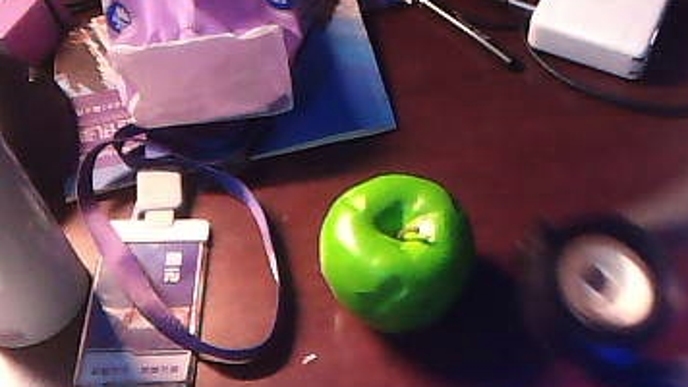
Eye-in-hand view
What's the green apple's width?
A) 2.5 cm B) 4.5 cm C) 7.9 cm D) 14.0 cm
C
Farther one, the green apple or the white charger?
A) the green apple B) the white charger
B
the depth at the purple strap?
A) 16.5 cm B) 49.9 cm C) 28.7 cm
B
